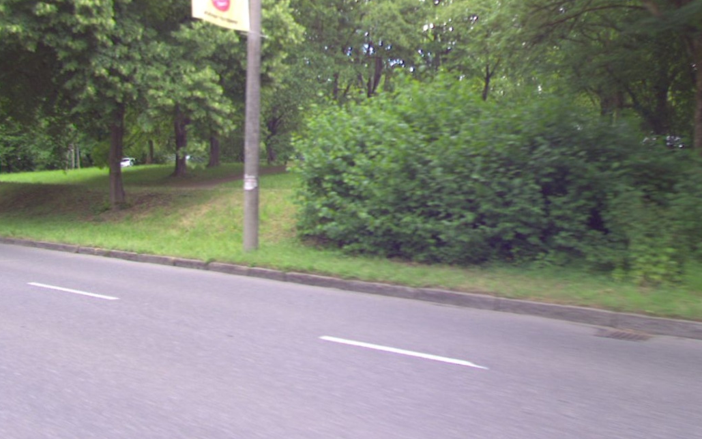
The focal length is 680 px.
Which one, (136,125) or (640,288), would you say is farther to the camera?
(136,125)

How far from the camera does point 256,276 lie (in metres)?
11.4

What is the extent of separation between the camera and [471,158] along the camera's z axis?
1137 cm

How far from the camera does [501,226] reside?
33.5ft

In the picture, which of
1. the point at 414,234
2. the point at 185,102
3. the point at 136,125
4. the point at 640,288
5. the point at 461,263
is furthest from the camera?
the point at 136,125

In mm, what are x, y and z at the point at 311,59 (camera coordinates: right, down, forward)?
(-1757, -7003, 30112)

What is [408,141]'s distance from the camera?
1188cm

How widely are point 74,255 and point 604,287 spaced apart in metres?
11.2

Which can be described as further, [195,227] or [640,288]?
[195,227]

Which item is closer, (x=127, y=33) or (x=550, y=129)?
(x=550, y=129)

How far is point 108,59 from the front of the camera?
57.4 feet

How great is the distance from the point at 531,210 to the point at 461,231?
1.55 meters

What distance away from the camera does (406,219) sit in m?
12.2

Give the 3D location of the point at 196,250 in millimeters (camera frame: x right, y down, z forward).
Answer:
(-3057, 591, 13569)

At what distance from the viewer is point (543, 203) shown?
10.3 m

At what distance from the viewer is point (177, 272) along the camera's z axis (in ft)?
38.6

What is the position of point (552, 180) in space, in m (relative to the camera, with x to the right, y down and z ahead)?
(3.17, -0.59, 10.64)

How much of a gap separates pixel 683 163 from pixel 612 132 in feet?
4.00

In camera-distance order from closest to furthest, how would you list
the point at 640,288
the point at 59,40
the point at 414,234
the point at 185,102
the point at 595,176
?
the point at 640,288, the point at 595,176, the point at 414,234, the point at 59,40, the point at 185,102

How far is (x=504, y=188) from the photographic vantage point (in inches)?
410

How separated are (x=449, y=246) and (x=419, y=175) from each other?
144 centimetres

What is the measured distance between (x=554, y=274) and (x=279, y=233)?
7.37m

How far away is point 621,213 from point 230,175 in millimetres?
27017
